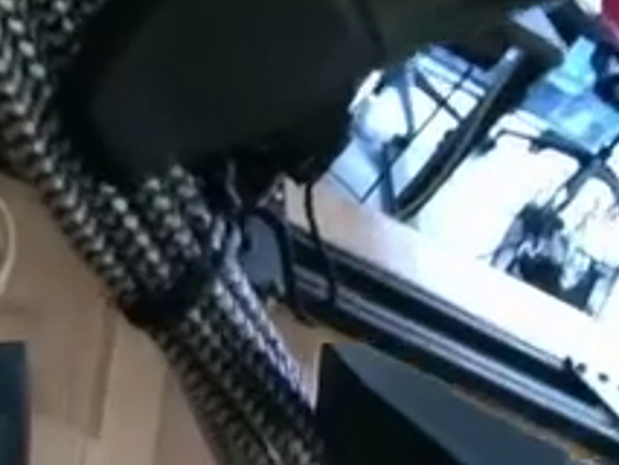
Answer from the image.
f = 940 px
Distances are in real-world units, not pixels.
The vector from the spot at pixel [132, 390] to the spot at pixel [135, 376] has a length of 13 millimeters.
Between the spot at pixel [138, 74] and the spot at pixel [556, 149], the nearer to the camera turns out to be the spot at pixel [138, 74].
Comparing the spot at pixel [210, 146] and the spot at pixel [617, 419], the smaller distance from the camera belongs to the spot at pixel [210, 146].
The range from the camera to the spot at pixel [18, 213] is 575 millimeters.
The distance from the camera to the spot at pixel [135, 376] is 532 millimeters.
Judging by eye, the spot at pixel [132, 390] is 521 millimeters from the camera.
